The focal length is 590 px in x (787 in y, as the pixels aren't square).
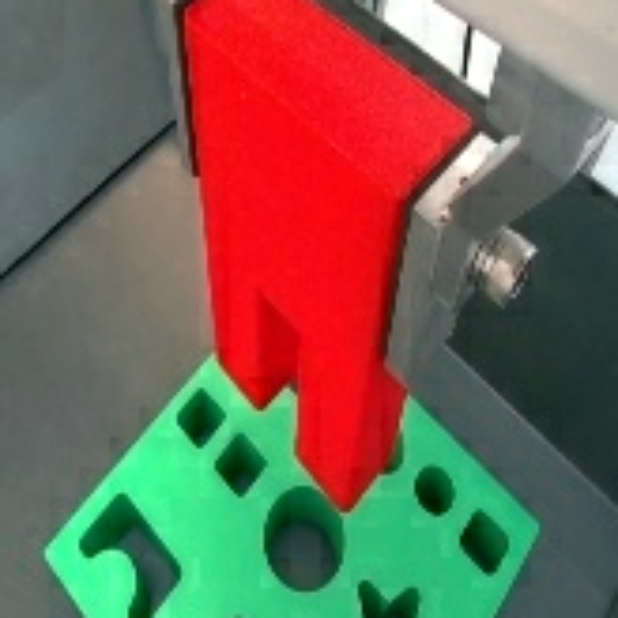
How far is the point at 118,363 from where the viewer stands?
18.70 inches

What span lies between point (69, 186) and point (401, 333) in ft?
1.566

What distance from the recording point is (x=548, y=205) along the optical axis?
40.7cm

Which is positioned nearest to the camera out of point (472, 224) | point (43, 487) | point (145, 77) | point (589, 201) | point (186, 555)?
point (472, 224)

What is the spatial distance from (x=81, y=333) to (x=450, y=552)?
0.319 meters

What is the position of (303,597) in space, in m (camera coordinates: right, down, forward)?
(-0.004, 0.134, 0.358)

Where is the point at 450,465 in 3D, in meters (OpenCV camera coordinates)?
(0.096, 0.080, 0.402)

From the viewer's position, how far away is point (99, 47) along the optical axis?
1.805 ft

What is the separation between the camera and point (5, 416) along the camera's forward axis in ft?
1.474

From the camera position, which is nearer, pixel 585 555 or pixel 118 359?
pixel 585 555

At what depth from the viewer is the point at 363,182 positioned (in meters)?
0.113

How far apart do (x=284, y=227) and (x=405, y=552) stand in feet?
0.908

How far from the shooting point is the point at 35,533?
0.412 m

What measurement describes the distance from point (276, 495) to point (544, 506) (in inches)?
8.21

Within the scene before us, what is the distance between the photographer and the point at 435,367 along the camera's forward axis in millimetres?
491

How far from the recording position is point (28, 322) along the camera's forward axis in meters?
0.487

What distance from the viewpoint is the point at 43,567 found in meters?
0.402

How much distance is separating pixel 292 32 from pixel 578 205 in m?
0.318

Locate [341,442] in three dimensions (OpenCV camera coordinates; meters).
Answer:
(0.009, 0.028, 0.164)

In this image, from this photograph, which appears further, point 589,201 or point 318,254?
point 589,201

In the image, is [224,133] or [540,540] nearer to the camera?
[224,133]

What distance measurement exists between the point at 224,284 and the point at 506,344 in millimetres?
342

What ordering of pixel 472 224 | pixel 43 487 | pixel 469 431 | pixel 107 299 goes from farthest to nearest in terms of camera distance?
pixel 107 299, pixel 469 431, pixel 43 487, pixel 472 224
